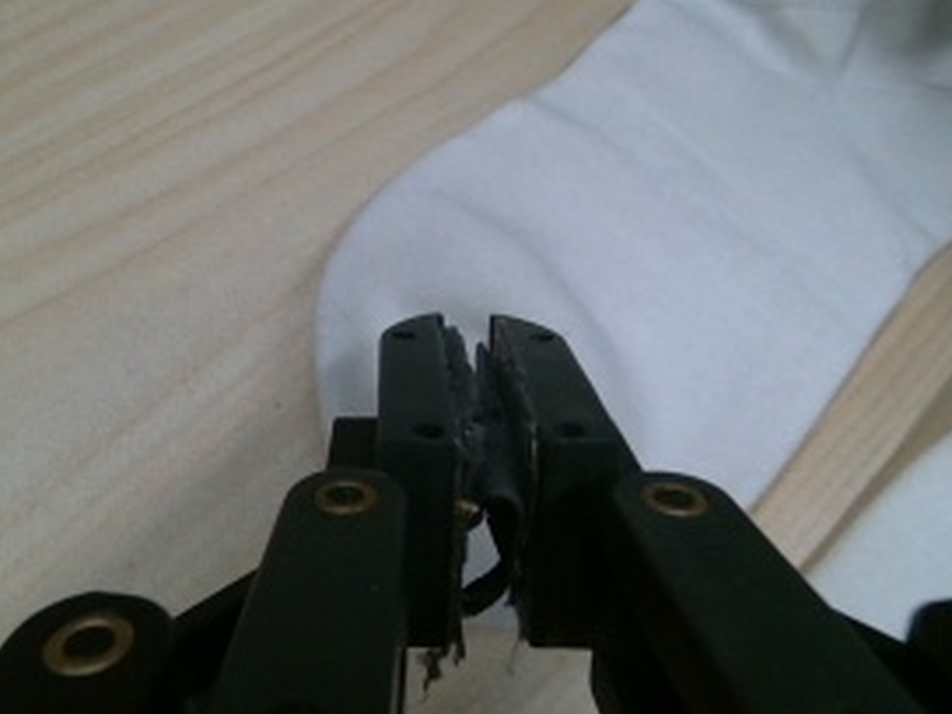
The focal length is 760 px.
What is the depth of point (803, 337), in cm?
14.4
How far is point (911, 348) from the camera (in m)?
0.146
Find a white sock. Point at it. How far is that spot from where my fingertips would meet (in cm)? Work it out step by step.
Where the fingertips would meet: pixel (467, 393), depth ≈ 11.4 cm
White sock: pixel (698, 208), depth ≈ 15.4 cm
Forward = object depth - fingertip depth = 15.4 - 11.4 = 4.0 cm
Right of the fingertips ≈ 5.0 cm
Down from the fingertips ≈ -3.5 cm
Total distance = sqrt(forward^2 + right^2 + down^2) = sqrt(4.0^2 + 5.0^2 + (-3.5)^2) = 7.3 cm
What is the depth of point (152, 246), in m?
0.134
